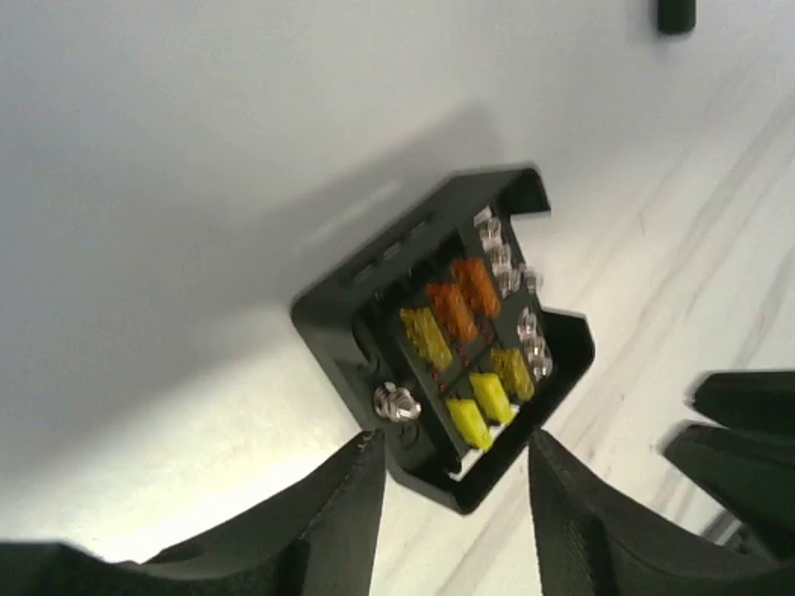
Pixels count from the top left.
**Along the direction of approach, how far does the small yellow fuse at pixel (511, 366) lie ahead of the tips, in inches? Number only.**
1.9

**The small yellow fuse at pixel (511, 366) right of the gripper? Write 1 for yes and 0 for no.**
1

